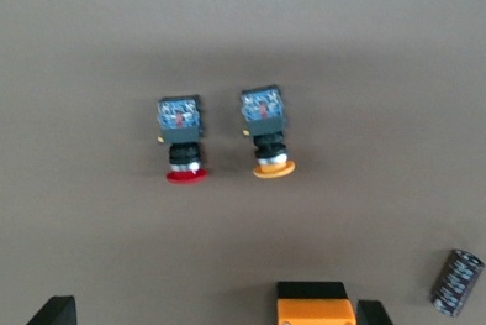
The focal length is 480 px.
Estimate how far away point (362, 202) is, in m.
0.477
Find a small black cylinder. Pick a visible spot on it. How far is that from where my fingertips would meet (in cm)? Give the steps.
Where the fingertips would meet: at (220, 311), depth ≈ 16.4 cm
Small black cylinder: at (458, 283), depth ≈ 47.5 cm
Forward = object depth − fingertip depth = 47.5 − 16.4 = 31.1 cm
Right of the fingertips ≈ 21.7 cm
Down from the fingertips ≈ 8.6 cm
Distance = √(forward² + right² + down²) = √(31.1² + 21.7² + 8.6²) = 38.9 cm
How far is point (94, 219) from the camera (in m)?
0.483
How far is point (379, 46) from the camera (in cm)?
43.4
